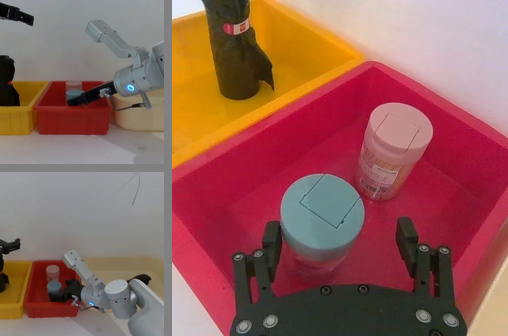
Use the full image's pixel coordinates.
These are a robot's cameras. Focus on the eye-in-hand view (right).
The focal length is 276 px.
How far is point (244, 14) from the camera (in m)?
0.25
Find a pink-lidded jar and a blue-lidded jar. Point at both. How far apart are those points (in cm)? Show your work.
Pink-lidded jar: pixel (393, 150), depth ≈ 19.9 cm
Blue-lidded jar: pixel (321, 218), depth ≈ 15.0 cm
Difference across the image ≈ 6.5 cm
Depth difference = 19.9 - 15.0 = 4.9 cm
Distance = √(difference across the image² + depth difference²) = √(6.5² + 4.9²) = 8.1 cm
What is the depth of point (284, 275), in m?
0.21
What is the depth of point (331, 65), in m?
0.31
